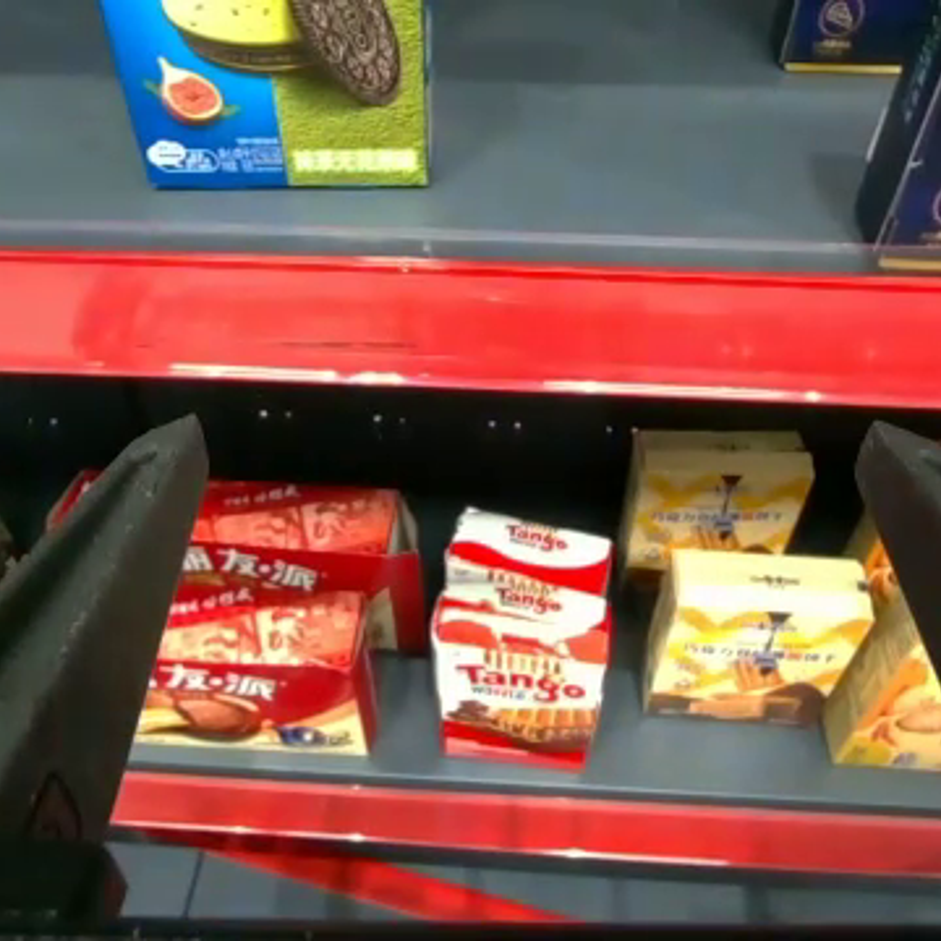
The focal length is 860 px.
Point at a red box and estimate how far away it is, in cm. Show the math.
Pixel: (560, 558)
Edges: (451, 544), (610, 558)
Size in pixels = sqrt((610 - 451)^2 + (558 - 544)^2) = 160 px
Real size ≈ 9.8 cm
Depth = focal length * real size / size in pixels = 860 * 9.8 / 160 = 52.7 cm
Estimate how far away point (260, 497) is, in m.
0.61
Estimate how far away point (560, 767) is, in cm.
60.7
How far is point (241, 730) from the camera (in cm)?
60.1
